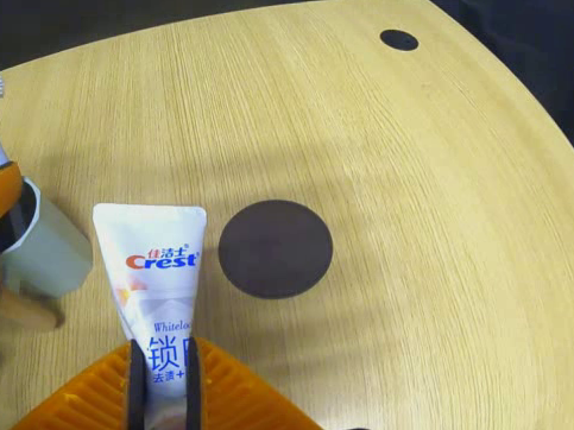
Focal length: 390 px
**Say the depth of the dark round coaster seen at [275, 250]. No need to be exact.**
About 12 in.

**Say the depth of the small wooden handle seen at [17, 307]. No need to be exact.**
About 8 in.

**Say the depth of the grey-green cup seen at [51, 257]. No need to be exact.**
About 9 in.

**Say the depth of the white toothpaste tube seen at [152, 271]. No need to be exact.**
About 5 in.

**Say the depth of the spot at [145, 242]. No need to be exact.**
About 5 in.

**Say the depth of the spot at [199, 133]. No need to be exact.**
About 15 in.

